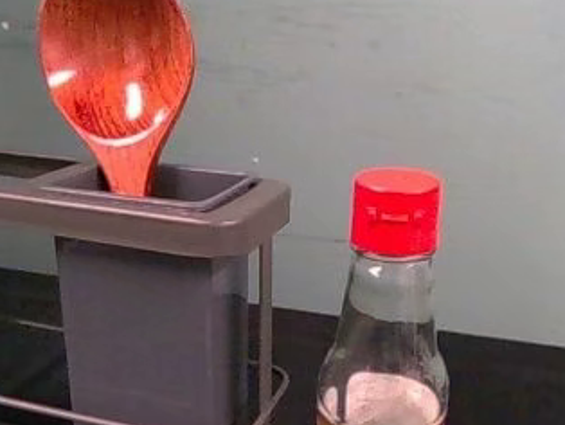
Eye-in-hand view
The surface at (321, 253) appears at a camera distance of 85.0 centimetres.
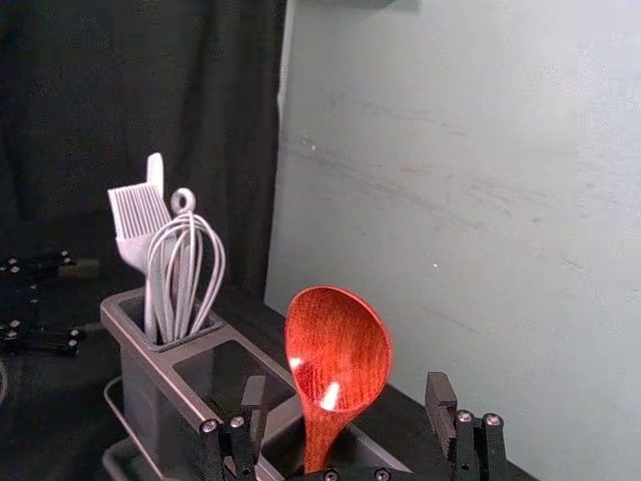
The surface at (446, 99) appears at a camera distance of 65.1 centimetres.
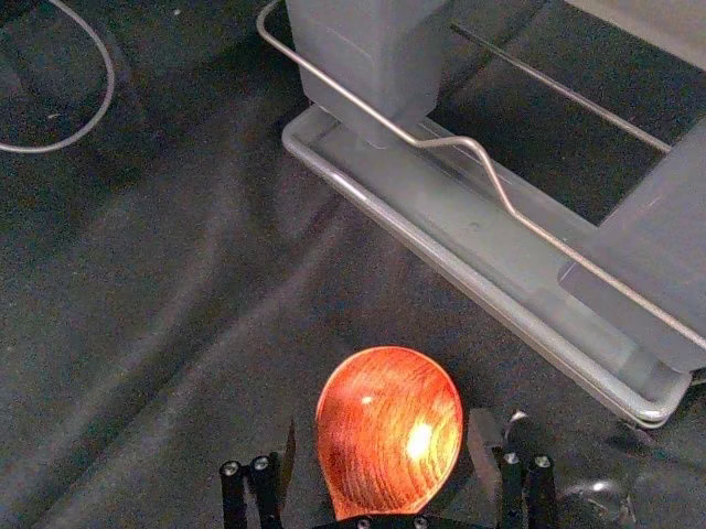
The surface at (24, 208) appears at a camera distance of 25.1 centimetres.
